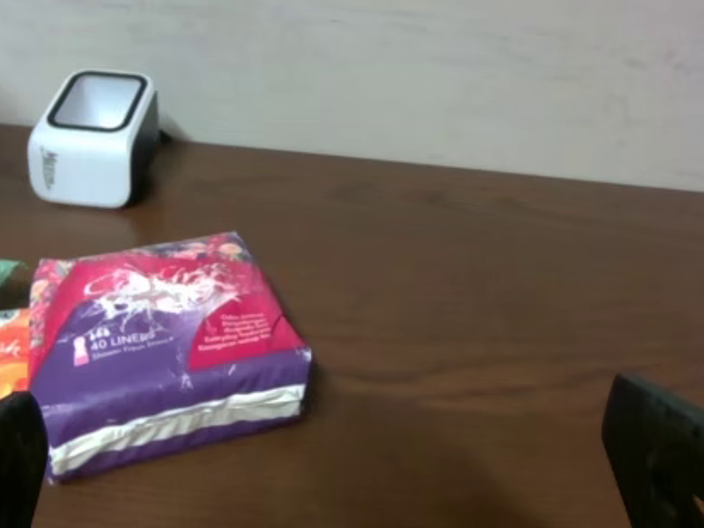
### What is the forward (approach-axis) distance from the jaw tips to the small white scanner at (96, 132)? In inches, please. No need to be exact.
About 15 inches

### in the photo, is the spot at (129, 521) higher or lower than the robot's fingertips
Lower

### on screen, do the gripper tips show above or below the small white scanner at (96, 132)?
Below

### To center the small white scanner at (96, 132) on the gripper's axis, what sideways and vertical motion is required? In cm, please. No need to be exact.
Left by 18 centimeters, down by 4 centimeters

